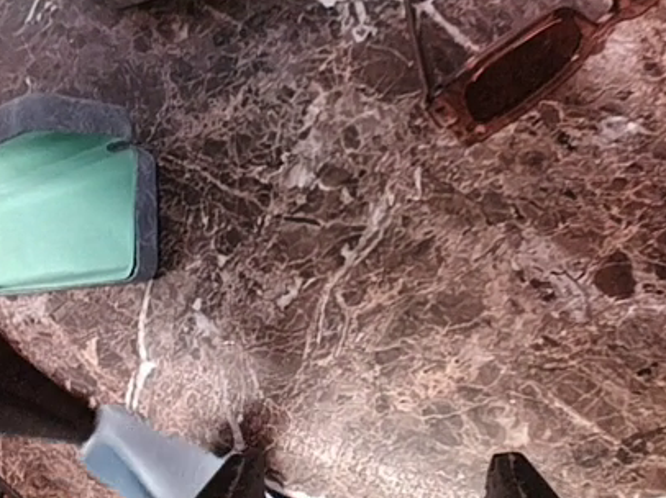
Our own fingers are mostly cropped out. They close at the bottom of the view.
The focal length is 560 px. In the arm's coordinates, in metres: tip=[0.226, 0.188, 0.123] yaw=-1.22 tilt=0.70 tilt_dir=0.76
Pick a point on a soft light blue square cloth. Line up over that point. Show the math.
Soft light blue square cloth: at (153, 469)
Spot straight below the gripper: (474, 387)
Error right in the picture ≈ -0.094 m
Error up in the picture ≈ -0.025 m
Picture right, in the arm's axes = (cos(yaw), sin(yaw)) = (cos(-1.22), sin(-1.22)) = (0.344, -0.939)
Picture up, in the arm's axes = (-sin(yaw), cos(yaw)) = (0.939, 0.344)
Move = error right · picture right + error up · picture up = -0.094 · (0.344, -0.939) + (-0.025) · (0.939, 0.344) = (-0.056, 0.080) m
Goal = tip + move = (0.226, 0.188) + (-0.056, 0.080) = (0.170, 0.268) m
Length of the move = √((-0.056)² + 0.080²) = 0.098 m
Lined up already (within 0.02 m)? 0.098 ≥ 0.02, so no
